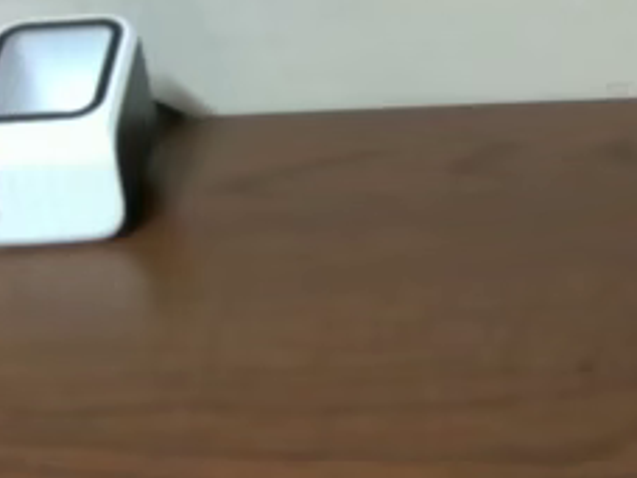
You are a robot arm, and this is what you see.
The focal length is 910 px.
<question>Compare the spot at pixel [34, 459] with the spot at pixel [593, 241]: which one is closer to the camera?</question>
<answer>The spot at pixel [34, 459], it seems.</answer>
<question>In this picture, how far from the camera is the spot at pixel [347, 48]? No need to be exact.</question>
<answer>Its depth is about 60 cm.</answer>
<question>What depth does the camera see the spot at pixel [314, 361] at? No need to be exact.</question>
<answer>I'd estimate 39 cm.</answer>
